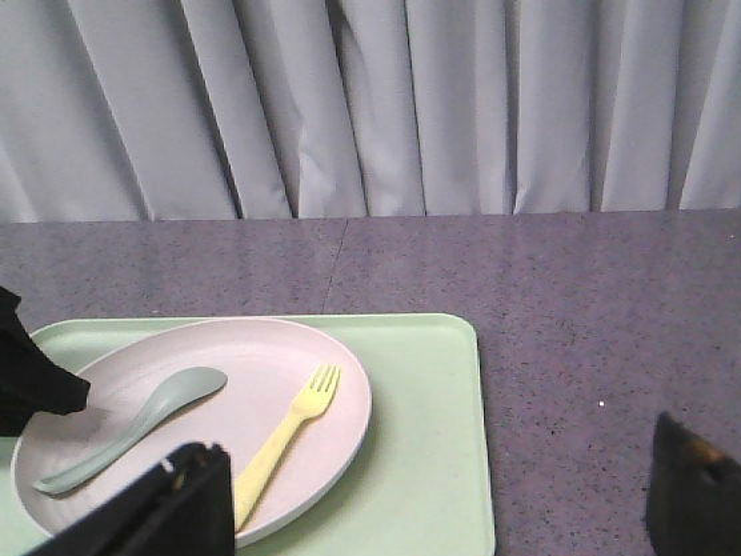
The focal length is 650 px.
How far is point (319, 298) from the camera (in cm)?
62.1
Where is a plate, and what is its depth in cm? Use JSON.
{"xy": [268, 356], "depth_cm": 51.9}
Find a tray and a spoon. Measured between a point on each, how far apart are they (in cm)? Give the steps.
Tray: at (401, 532), depth ≈ 38.8 cm
Spoon: at (193, 383), depth ≈ 48.7 cm
Difference in the image plane ≈ 17.4 cm
Depth difference = 48.7 − 38.8 = 9.9 cm
Straight-line distance = √(difference in the image plane² + depth difference²) = √(17.4² + 9.9²) = 20.0 cm
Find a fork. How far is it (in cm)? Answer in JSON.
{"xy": [312, 400], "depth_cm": 47.6}
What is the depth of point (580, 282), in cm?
62.8
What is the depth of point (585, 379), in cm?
50.6
